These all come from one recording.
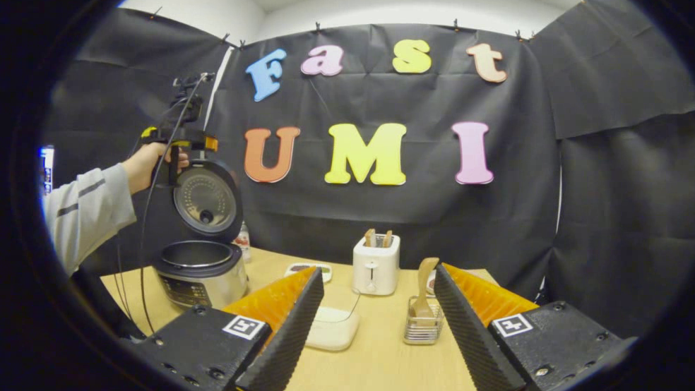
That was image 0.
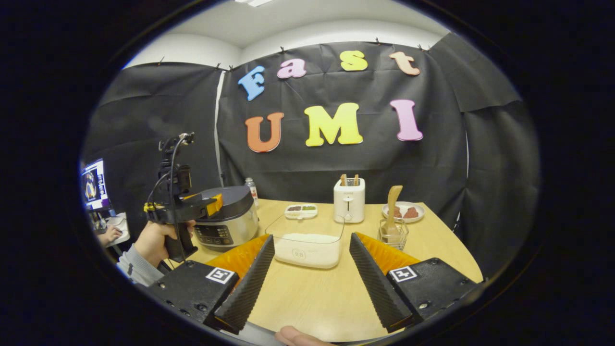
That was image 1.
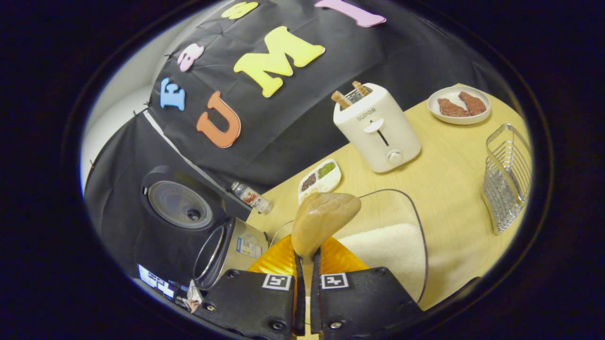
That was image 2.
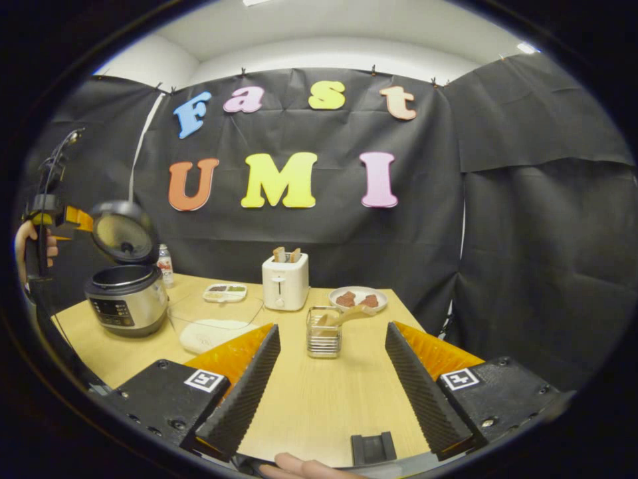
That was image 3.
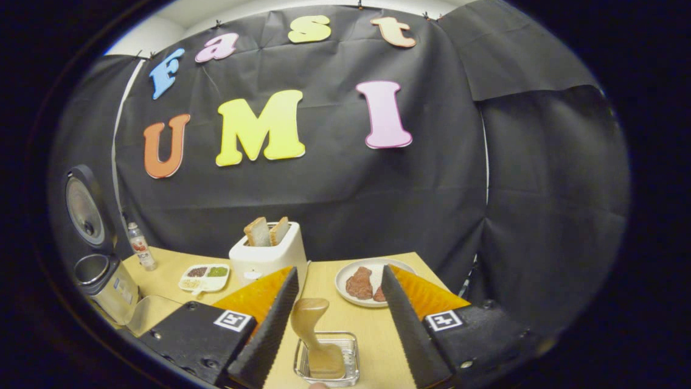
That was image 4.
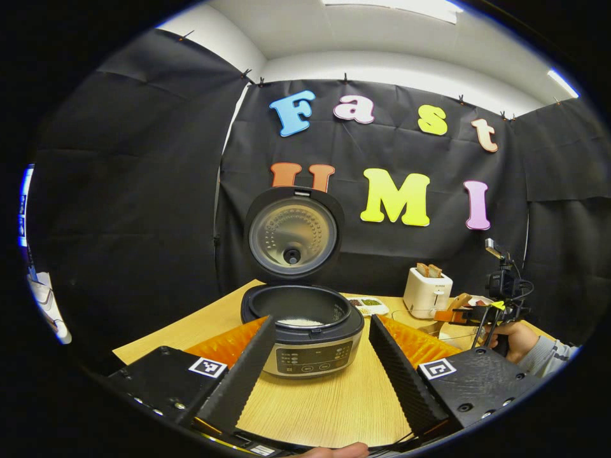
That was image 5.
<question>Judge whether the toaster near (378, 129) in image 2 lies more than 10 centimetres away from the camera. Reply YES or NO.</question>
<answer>YES</answer>
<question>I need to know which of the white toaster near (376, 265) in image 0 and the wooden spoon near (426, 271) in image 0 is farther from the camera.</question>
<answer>the white toaster</answer>
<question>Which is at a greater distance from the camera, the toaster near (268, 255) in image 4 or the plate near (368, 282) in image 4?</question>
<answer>the plate</answer>
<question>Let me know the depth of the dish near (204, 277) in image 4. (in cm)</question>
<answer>41.8 centimetres</answer>
